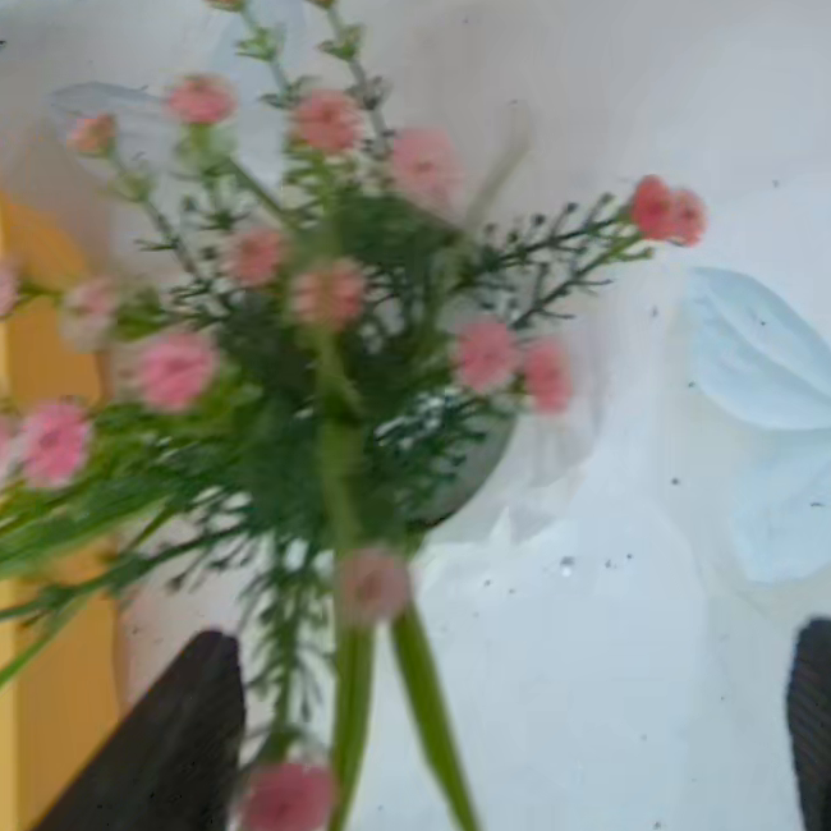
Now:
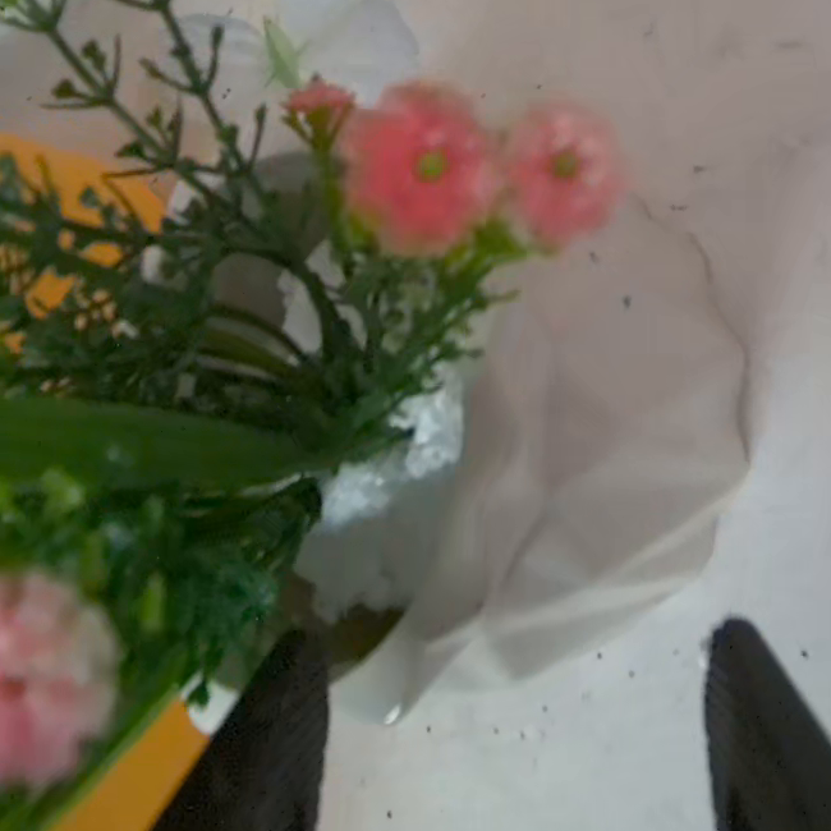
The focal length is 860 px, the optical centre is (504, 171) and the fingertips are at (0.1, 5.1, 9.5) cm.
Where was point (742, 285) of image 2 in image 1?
[598, 329]
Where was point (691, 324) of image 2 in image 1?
[572, 349]
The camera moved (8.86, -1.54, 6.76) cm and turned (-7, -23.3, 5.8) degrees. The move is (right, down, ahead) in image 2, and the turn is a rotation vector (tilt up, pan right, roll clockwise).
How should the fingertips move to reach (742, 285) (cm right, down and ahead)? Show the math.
Same point in image 1: (598, 329)
Lens distortion: small
Without the rotation = (598, 329) rotated by (7, 23.3, -5.8) degrees = (999, 205)
Shift in x = 999 - 742 = 257 px
Pixels from centre = 999 - 504 = 495 px
Depth = (focal length · move right - pixels from centre · move ahead) / shift = (860 · 8.86 - 495 · 6.76) / 257 = (7619.6 - 3346.2) / 257 = 4273.4 / 257 = 16.6 cm
Right of the camera = (x - centre x) · depth / focal length = (742 - 504) · 16.6 / 860 = 4.6 cm
Down from the camera = (y - centre y) · depth / focal length = (285 - 171) · 16.6 / 860 = 2.2 cm
Offset = (right, down, depth) - fingertips = (4.6, 2.2, 16.6) - (0.1, 5.1, 9.5) = (4.5, -2.9, 7.1) cm
Would the fingertips close on that exact spot? no
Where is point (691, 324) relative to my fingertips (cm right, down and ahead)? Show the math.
Same point in image 1: (572, 349)
Lens distortion: small
Without the rotation = (572, 349) rotated by (7, 23.3, -5.8) degrees = (968, 228)
Shift in x = 968 - 691 = 277 px
Pixels from centre = 968 - 504 = 464 px
Depth = (focal length · move right - pixels from centre · move ahead) / shift = (860 · 8.86 - 464 · 6.76) / 277 = (7619.6 - 3136.64) / 277 = 4482.96 / 277 = 16.2 cm
Right of the camera ≈ 3.5 cm
Down from the camera ≈ 2.7 cm
Offset = (right, down, depth) - fingertips = (3.5, 2.7, 16.2) - (0.1, 5.1, 9.5) = (3.4, -2.4, 6.7) cm
Would the fingertips close on that exact spot? no
